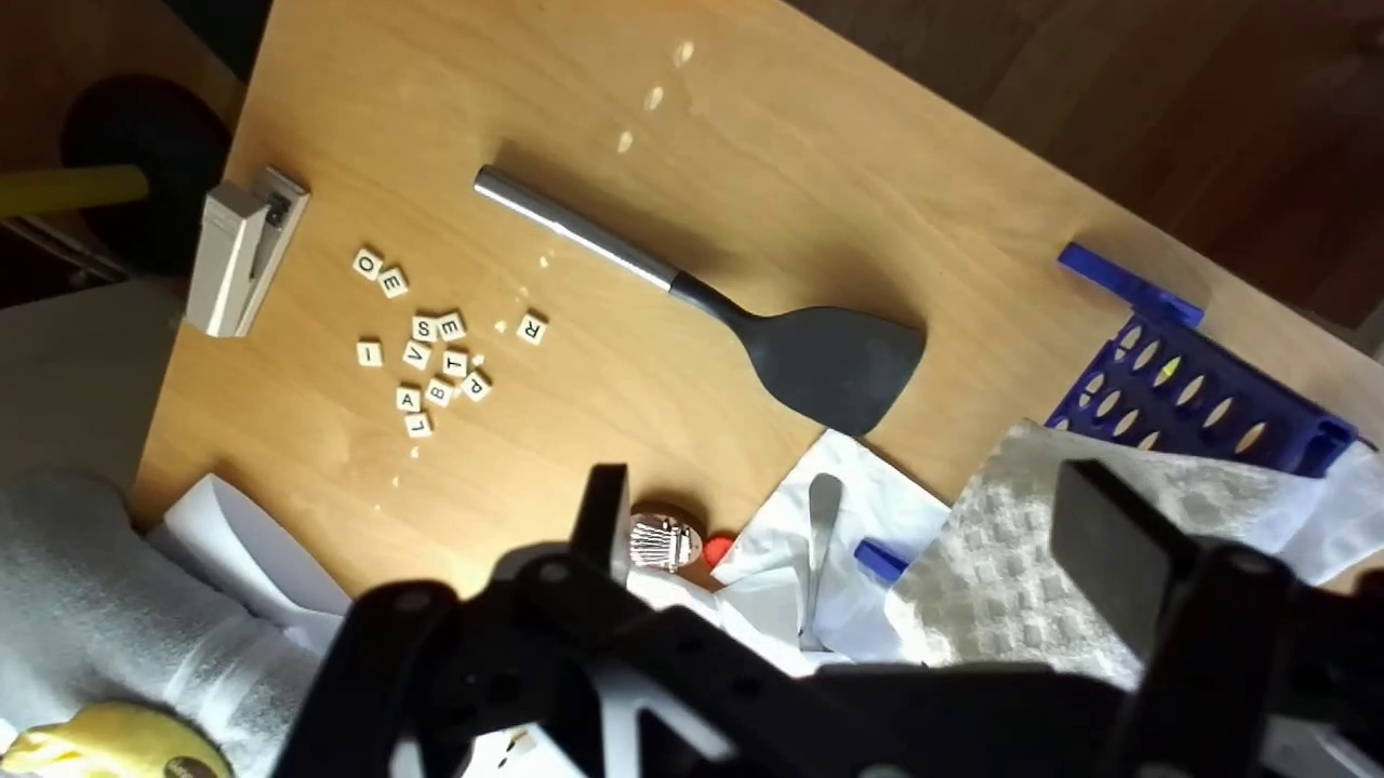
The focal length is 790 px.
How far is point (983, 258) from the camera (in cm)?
53.1
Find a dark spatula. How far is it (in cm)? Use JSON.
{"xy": [827, 362], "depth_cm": 55.5}
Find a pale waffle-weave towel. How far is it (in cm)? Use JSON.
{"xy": [1006, 563], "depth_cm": 38.3}
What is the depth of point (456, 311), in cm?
61.6
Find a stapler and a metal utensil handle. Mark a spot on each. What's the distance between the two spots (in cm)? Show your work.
Stapler: at (240, 257), depth ≈ 58.1 cm
Metal utensil handle: at (825, 508), depth ≈ 61.7 cm
Difference in the image plane ≈ 47.3 cm
Depth difference = 61.7 − 58.1 = 3.6 cm
Straight-line distance = √(difference in the image plane² + depth difference²) = √(47.3² + 3.6²) = 47.4 cm
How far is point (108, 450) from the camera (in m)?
1.006
